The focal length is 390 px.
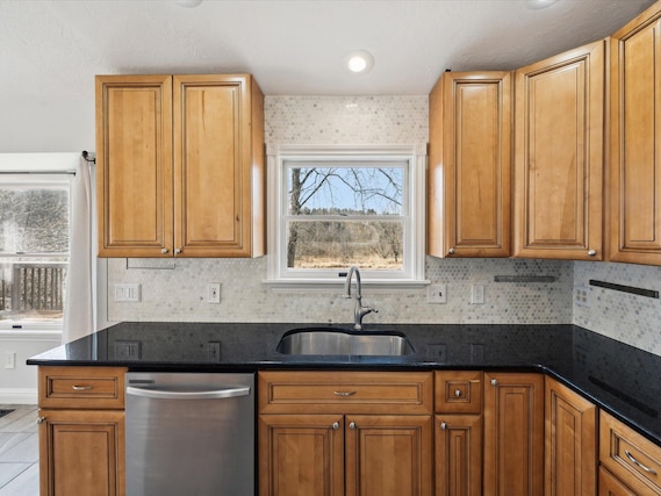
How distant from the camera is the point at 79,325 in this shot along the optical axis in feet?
8.42

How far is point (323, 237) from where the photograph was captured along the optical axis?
2.51m

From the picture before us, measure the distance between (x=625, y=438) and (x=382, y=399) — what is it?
0.82m

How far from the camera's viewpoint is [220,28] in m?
1.72

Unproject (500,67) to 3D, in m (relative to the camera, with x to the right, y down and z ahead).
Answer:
(0.91, -0.97, 2.10)

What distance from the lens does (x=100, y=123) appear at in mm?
2013

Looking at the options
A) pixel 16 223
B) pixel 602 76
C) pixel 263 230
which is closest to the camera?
pixel 602 76

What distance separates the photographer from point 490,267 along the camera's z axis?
2.37 meters

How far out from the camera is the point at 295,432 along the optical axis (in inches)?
65.2

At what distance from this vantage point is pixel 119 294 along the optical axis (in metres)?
2.41

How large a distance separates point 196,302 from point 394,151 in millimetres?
1540

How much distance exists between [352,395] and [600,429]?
880 mm

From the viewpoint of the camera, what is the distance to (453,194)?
2.01m

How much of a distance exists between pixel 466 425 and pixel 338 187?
1520 mm

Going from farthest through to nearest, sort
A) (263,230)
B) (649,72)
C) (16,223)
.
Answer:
1. (16,223)
2. (263,230)
3. (649,72)

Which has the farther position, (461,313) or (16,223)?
(16,223)

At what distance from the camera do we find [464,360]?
1702mm

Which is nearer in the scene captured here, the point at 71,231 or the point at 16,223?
the point at 71,231

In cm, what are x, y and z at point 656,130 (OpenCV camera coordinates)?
(111, -40, 134)

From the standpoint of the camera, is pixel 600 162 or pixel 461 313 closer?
pixel 600 162

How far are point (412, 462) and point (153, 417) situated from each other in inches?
44.1

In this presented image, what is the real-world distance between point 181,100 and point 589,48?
1.91m

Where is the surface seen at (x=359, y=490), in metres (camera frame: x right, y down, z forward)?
(0.12, 1.04, 1.66)
